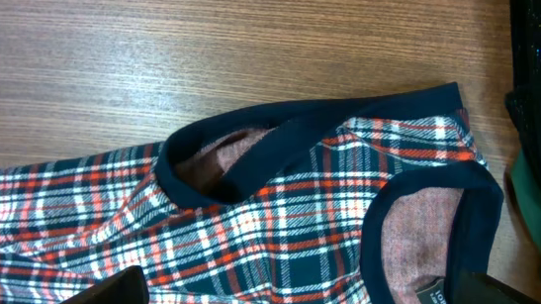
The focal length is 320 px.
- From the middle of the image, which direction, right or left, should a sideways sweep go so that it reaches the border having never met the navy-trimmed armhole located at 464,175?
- left
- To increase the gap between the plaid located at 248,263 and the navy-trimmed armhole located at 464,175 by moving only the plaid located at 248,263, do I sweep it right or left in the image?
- left
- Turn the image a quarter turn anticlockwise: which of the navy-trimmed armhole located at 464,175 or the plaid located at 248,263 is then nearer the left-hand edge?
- the navy-trimmed armhole
